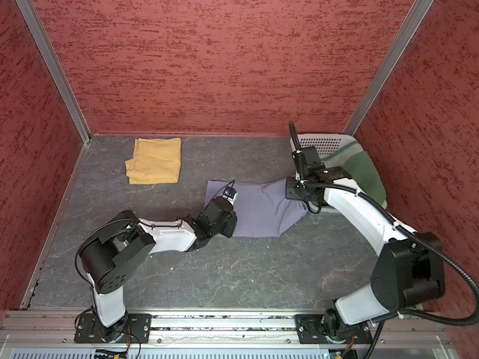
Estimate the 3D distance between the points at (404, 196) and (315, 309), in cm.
49.2
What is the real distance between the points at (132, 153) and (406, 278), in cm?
100.3
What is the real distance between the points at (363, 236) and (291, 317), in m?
0.411
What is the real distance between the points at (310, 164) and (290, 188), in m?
0.139
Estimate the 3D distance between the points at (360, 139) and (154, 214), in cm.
93.4
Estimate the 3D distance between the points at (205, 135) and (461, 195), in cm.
90.8
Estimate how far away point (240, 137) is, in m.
1.257
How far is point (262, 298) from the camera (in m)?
0.813
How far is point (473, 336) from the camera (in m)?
0.680
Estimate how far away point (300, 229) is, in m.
0.962
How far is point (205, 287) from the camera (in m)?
0.831
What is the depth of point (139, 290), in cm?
82.1
